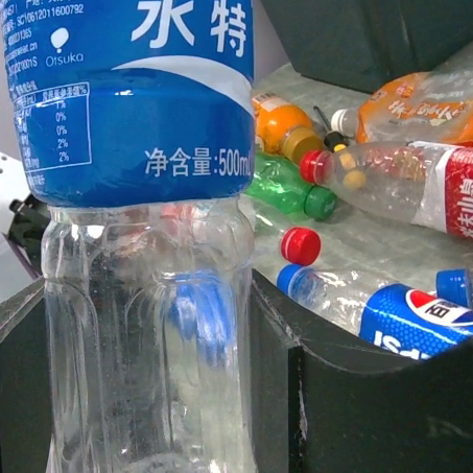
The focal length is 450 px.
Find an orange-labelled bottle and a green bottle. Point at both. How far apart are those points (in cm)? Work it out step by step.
Orange-labelled bottle: pixel (288, 138), depth ≈ 50.9 cm
Green bottle: pixel (279, 186), depth ≈ 45.0 cm
Offset across the image ≈ 6.3 cm
Depth offset = 50.9 − 45.0 = 5.9 cm
Distance = √(offset across the image² + depth offset²) = √(6.3² + 5.9²) = 8.6 cm
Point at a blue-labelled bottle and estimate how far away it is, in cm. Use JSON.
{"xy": [128, 42], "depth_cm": 9.6}
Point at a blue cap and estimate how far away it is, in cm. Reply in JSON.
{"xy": [451, 290], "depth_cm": 28.9}
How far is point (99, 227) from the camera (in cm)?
10.7
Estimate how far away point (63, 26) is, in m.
0.097
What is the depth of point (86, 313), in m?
0.108
